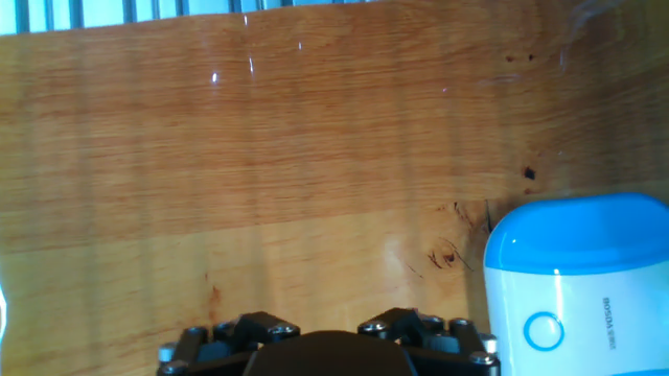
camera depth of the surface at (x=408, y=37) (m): 0.370
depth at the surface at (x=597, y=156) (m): 0.371
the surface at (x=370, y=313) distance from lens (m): 0.354
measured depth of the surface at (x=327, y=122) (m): 0.362
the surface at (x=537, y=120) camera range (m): 0.371
